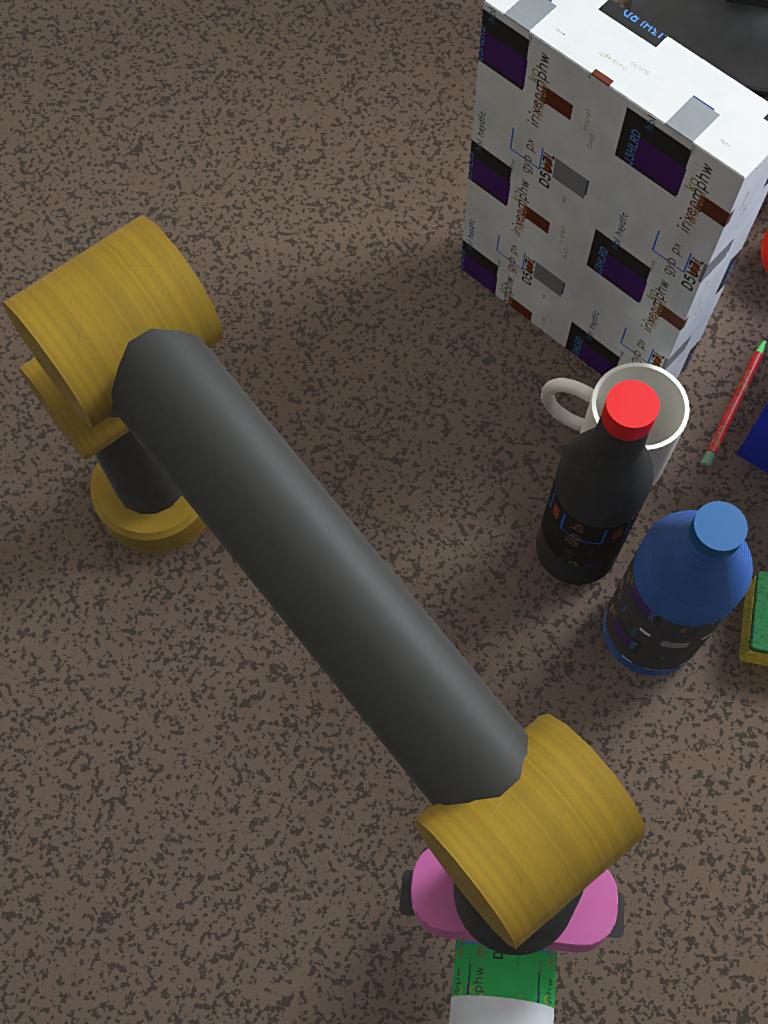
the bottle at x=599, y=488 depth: 74.7 cm
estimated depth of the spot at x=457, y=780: 50.6 cm
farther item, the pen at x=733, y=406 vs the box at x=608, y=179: the pen
